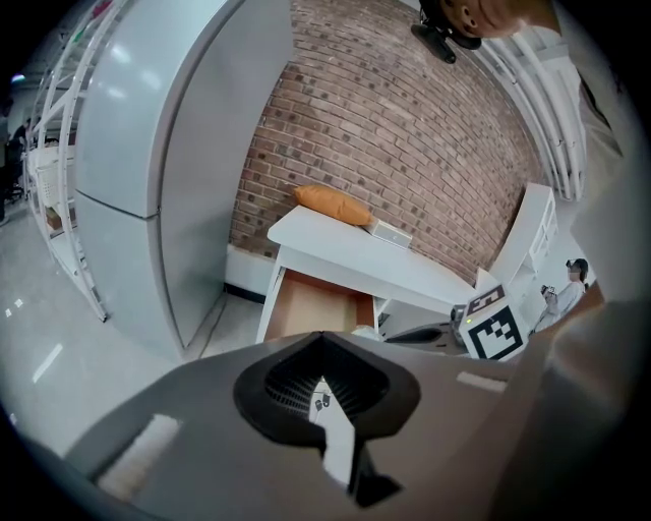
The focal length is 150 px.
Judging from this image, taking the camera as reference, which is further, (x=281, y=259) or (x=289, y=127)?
(x=289, y=127)

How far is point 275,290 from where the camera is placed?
359 millimetres

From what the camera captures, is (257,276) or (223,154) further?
(257,276)

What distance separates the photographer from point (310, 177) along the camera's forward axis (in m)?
0.752

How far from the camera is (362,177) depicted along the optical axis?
76.7 cm

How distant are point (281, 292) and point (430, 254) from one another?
3.585ft

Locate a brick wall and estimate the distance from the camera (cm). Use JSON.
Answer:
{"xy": [407, 133], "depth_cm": 66.0}

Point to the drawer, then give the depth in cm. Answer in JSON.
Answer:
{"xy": [311, 304], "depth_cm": 48.0}

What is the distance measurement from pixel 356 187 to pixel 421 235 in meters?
0.562

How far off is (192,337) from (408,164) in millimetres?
1504

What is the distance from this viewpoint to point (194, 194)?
1.258 ft

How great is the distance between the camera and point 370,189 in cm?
79.9

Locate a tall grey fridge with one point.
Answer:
(153,172)

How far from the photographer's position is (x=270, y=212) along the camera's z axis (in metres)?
0.817

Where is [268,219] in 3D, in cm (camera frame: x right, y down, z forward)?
(-31.6, -22.4, 83.2)

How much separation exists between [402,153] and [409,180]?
6.47 inches

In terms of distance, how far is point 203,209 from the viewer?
46.6 centimetres

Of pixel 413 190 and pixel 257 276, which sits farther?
pixel 257 276

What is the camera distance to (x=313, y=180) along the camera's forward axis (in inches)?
29.95

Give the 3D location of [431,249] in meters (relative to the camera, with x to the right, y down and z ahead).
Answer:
(0.797, -0.064, 0.996)
